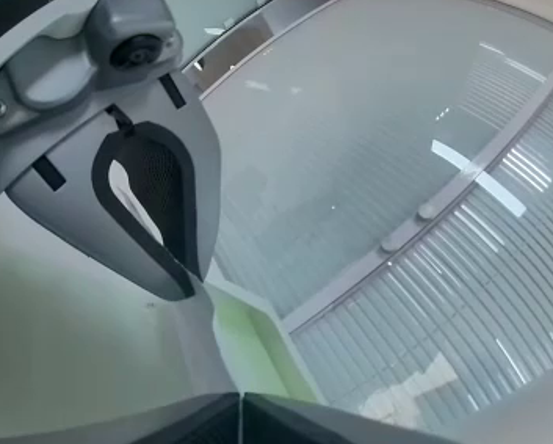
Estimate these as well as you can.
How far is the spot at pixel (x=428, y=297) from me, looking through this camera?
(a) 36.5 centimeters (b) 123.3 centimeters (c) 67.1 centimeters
a
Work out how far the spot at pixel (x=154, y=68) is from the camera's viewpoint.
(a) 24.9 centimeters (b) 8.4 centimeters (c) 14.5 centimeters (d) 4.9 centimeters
b
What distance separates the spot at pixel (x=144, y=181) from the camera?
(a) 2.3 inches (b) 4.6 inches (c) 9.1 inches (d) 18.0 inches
b
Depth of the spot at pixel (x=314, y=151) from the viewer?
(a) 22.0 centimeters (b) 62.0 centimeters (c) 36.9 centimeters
b
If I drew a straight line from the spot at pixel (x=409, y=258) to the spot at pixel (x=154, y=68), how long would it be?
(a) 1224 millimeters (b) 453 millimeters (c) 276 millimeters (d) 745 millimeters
b
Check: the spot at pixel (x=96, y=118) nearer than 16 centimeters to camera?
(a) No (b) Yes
b
